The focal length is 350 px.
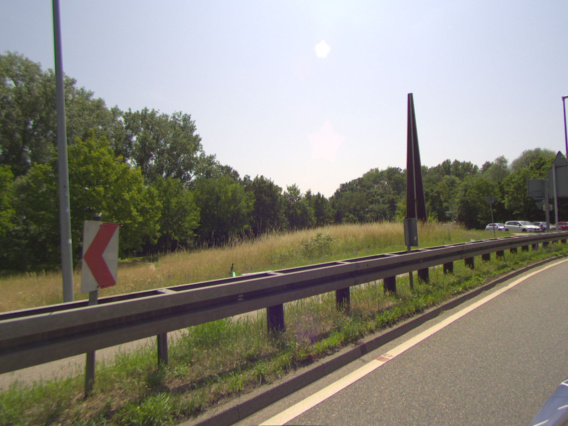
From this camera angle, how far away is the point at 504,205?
72.8 meters

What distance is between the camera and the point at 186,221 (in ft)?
167

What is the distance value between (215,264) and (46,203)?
3465 cm

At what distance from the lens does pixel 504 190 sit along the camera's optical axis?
239 ft

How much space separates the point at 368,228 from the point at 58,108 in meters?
14.7

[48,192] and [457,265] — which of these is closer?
[457,265]

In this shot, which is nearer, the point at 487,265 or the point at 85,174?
the point at 487,265

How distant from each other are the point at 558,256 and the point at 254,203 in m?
63.3

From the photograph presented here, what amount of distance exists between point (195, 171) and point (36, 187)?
40895 millimetres

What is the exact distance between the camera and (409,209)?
3062cm

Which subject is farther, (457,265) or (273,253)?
(273,253)

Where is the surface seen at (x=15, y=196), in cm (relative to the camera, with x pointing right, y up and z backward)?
(-2887, 176, -3836)

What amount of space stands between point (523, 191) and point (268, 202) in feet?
154

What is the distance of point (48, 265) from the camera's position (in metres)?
39.3

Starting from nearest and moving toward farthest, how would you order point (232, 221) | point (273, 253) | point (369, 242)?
1. point (273, 253)
2. point (369, 242)
3. point (232, 221)

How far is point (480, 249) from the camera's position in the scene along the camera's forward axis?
322 inches

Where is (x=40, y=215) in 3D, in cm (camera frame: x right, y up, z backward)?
(-2463, -23, -3603)

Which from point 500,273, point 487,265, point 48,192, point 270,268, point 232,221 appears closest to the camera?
point 500,273

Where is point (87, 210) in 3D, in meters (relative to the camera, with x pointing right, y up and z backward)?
(-22.99, 0.28, -41.69)

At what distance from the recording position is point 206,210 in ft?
200

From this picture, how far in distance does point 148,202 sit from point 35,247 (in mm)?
12803

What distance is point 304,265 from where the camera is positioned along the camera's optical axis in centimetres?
1091

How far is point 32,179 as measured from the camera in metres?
39.2
